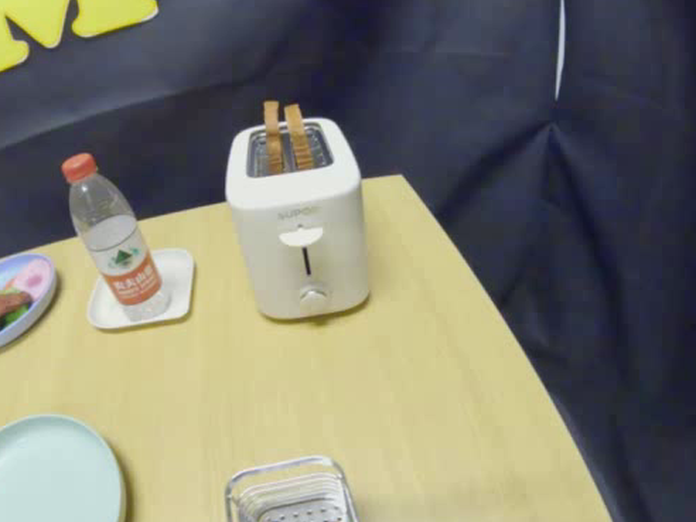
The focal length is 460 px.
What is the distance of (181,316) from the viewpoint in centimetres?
48.4

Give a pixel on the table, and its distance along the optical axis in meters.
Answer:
(442,423), 0.361 meters

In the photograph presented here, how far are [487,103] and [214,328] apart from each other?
2.236 feet

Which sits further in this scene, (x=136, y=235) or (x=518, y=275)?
(x=518, y=275)

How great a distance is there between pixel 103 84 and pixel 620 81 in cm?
84.0

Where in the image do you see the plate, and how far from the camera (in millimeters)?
(41, 504), 282 millimeters

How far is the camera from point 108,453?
1.036ft

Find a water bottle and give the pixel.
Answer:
(113, 239)

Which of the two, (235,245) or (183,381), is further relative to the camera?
(235,245)

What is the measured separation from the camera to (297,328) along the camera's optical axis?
0.472 m

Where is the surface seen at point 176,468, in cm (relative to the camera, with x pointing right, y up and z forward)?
(-14.7, -20.0, 33.1)

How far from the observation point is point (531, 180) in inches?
35.29

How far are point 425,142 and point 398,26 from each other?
0.862ft

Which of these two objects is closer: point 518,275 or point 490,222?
point 490,222

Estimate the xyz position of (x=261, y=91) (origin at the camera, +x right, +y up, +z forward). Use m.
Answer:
(-0.139, 0.337, 0.718)

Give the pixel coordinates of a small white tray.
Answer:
[178,285]

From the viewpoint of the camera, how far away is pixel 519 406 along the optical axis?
369 millimetres

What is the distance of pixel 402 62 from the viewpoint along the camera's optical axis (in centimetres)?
73.4

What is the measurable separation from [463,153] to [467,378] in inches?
23.51

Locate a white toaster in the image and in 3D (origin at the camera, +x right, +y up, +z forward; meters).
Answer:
(297,221), at (-0.042, 0.040, 0.391)

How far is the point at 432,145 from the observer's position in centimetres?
83.8

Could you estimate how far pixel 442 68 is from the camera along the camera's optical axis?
74.9 centimetres
